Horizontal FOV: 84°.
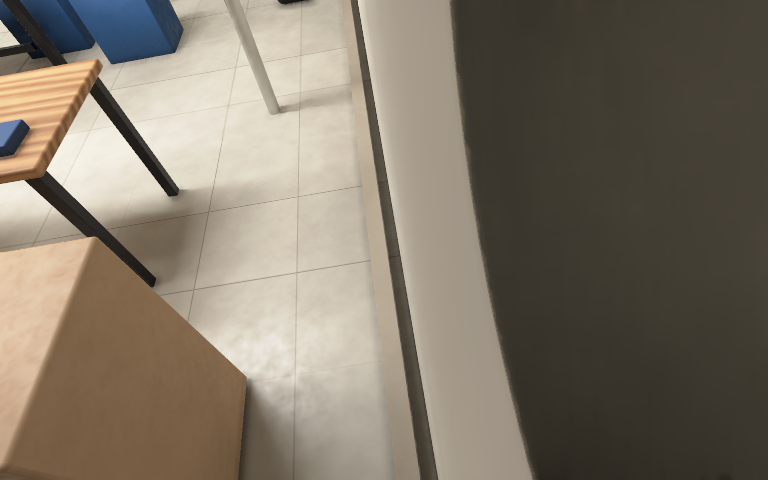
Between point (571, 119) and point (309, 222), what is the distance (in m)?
1.818

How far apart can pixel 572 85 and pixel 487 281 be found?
13.55 inches

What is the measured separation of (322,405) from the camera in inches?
57.97

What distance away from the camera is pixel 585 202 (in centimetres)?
23.1

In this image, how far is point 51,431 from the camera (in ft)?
2.345

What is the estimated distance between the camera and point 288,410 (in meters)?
1.477

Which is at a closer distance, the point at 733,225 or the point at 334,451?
the point at 733,225

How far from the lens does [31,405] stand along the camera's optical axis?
68.9cm

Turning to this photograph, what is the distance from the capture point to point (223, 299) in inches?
70.52

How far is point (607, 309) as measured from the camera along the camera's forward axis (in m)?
0.227

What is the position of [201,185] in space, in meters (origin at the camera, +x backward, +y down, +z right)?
(-2.247, -0.286, -0.957)

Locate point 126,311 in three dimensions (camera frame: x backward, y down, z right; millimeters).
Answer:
(-955, 159, -574)

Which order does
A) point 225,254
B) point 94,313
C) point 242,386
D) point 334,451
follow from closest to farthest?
point 94,313 < point 334,451 < point 242,386 < point 225,254

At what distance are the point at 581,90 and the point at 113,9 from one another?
11.940ft

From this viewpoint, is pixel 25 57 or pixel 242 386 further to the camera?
pixel 25 57

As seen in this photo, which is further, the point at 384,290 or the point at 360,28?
the point at 360,28

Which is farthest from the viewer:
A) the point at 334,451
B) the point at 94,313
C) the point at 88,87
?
the point at 88,87

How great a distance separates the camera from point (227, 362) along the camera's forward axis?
142.0cm

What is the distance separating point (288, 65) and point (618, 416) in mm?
3030

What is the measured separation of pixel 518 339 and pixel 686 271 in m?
0.286

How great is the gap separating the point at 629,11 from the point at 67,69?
2081 millimetres

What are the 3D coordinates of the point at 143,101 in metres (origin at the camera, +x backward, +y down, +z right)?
(-2.830, -0.915, -1.589)

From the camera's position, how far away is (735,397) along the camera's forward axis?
144 mm
